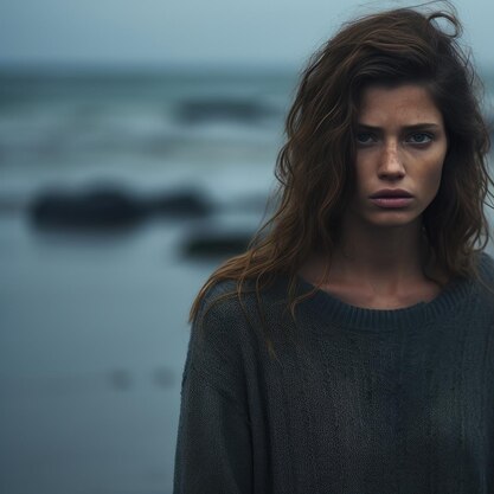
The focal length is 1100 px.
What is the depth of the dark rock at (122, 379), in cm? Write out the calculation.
Edge pixels: (109, 380), (133, 380)
Physical size ~ 10.0 cm
Size in the image = 133 - 109 = 24 px
Distance = focal length * physical size / size in the image = 1100 * 10.0 / 24 = 458.3 cm
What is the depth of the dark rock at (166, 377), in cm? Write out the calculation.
Edge pixels: (152, 379), (177, 379)
Physical size ~ 11.1 cm
Size in the image = 177 - 152 = 25 px
Distance = focal length * physical size / size in the image = 1100 * 11.1 / 25 = 488.4 cm
